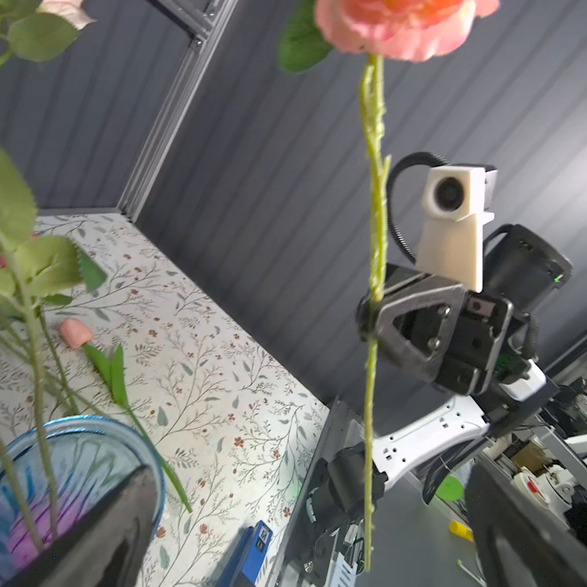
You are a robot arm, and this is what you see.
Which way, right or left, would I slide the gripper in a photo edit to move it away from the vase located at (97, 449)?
Right

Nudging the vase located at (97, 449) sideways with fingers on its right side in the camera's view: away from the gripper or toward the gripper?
Away from the gripper

